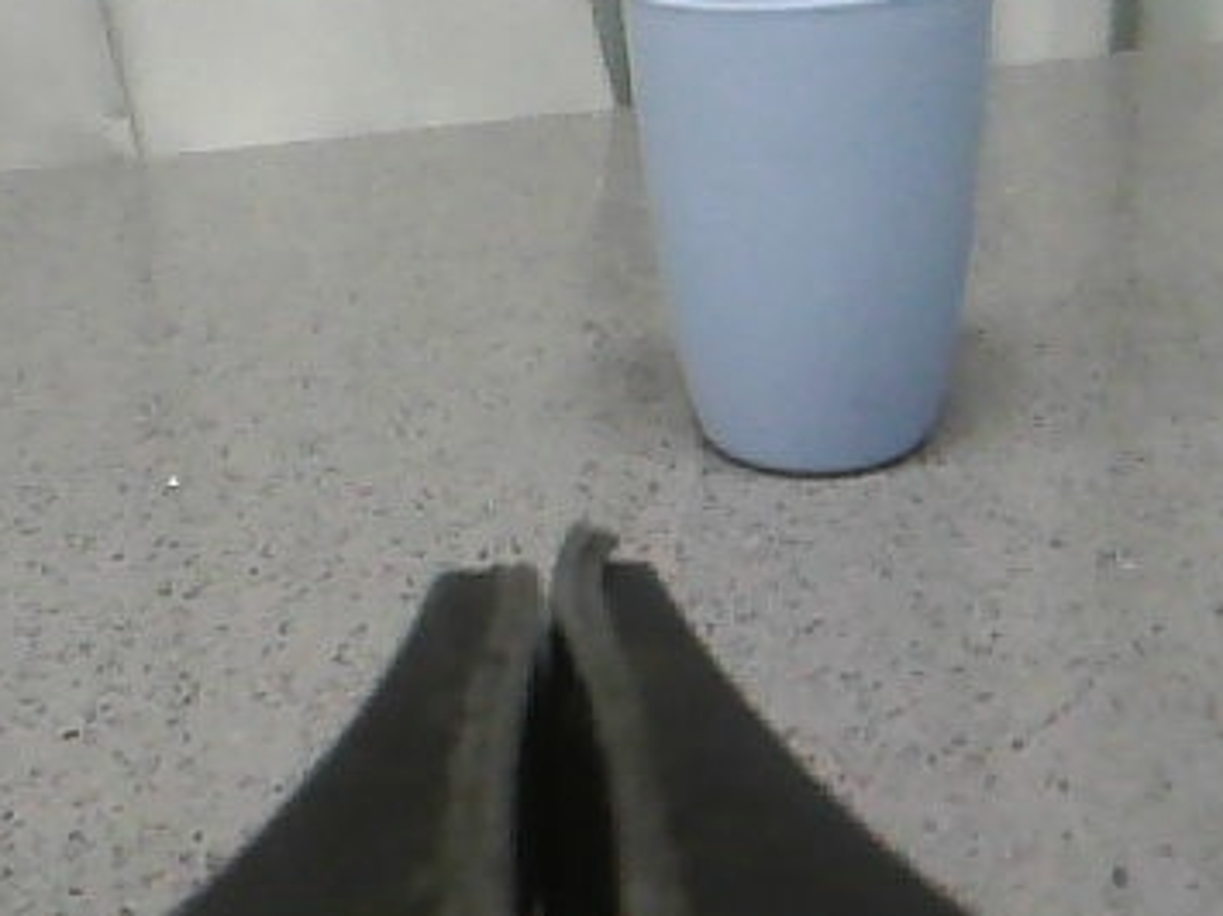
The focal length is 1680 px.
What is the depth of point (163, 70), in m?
0.68
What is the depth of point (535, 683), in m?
0.10
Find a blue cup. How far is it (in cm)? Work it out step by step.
Location: (807, 70)
Edges: (652, 204), (973, 204)
Apparent size = 973 - 652 = 321 px
True size ~ 6.7 cm
Distance from the camera = focal length * true size / apparent size = 1680 * 6.7 / 321 = 35.1 cm
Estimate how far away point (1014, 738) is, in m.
0.28
